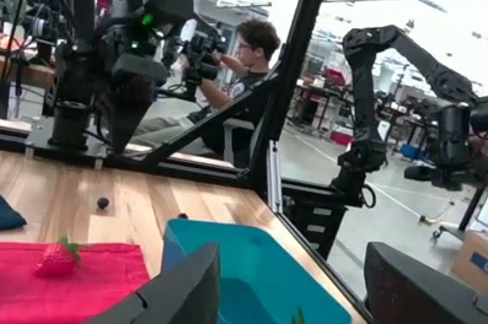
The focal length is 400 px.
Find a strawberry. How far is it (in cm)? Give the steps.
Pixel: (58, 263)
Edges: (49, 276), (70, 243)
Size in the image = √((70 − 49)² + (276 − 243)²) = 39 px
True size ≈ 3.6 cm
Depth = focal length × true size ÷ size in the image = 400 × 3.6 ÷ 39 = 36.9 cm
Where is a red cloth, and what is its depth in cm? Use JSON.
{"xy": [17, 307], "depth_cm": 33.0}
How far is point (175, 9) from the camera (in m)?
0.46
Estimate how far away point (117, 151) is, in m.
0.51
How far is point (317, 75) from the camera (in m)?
4.50
